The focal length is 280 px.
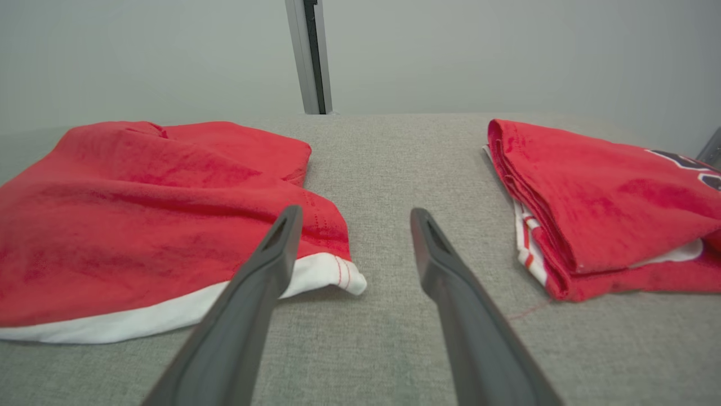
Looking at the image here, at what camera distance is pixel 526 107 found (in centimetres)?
63.8

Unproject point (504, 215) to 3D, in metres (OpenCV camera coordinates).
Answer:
(0.106, 0.011, 0.201)

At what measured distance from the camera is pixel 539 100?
0.624 meters

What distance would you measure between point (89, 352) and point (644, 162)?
382 mm

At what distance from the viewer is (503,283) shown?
0.523ft

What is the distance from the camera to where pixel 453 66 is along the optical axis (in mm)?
598

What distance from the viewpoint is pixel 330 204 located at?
0.181 meters

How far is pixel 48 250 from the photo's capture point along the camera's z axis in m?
0.148

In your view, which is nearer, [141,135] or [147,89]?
[141,135]

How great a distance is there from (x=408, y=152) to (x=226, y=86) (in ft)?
1.843

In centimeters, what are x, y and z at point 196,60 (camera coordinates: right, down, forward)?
(-36.3, -31.2, 61.4)

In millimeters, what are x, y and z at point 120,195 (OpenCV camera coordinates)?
(-136, -2, 155)

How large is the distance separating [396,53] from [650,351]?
1.988 feet

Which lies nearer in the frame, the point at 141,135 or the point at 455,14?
the point at 141,135

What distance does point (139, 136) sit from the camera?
177mm

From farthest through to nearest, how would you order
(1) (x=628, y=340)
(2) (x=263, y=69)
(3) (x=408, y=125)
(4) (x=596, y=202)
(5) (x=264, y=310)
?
(2) (x=263, y=69), (3) (x=408, y=125), (4) (x=596, y=202), (1) (x=628, y=340), (5) (x=264, y=310)

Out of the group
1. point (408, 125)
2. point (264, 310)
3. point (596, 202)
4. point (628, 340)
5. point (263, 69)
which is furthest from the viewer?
point (263, 69)

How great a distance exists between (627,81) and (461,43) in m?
0.385

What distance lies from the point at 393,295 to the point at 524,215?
108mm

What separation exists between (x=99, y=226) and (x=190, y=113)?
0.650 metres

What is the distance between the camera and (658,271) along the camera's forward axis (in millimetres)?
150

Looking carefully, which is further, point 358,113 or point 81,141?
point 358,113

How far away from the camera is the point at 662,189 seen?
0.173 meters
